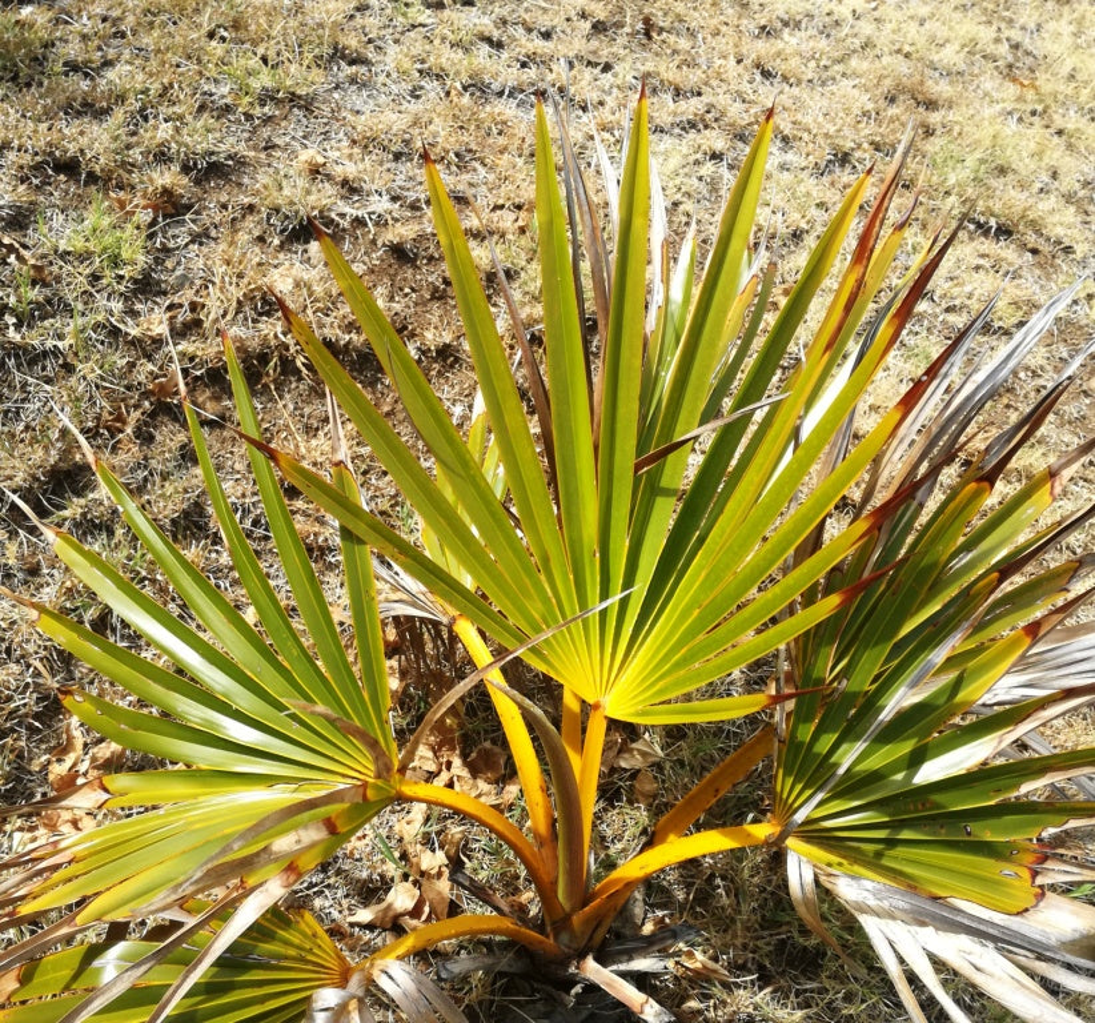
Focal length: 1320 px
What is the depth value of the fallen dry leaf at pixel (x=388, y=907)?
Around 110.2 cm
